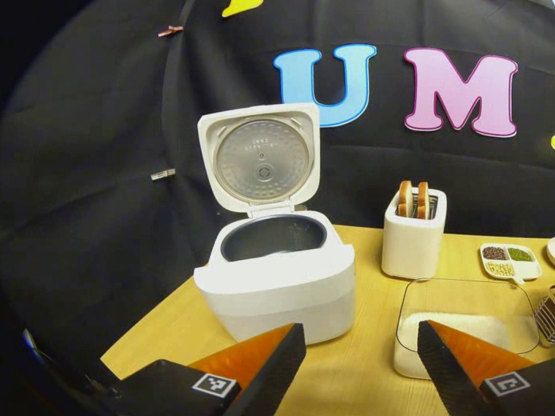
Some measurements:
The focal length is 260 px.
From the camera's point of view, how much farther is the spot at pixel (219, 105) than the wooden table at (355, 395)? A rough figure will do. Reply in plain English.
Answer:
Depth-wise, the spot at pixel (219, 105) exceeds the wooden table at (355, 395) by 60 centimetres.
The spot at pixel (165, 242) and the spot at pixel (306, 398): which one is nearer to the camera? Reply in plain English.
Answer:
Between the spot at pixel (165, 242) and the spot at pixel (306, 398), the one more in the foreground is the spot at pixel (306, 398).
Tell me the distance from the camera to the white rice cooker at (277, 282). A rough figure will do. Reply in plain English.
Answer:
The white rice cooker at (277, 282) sits 29 centimetres from the camera.
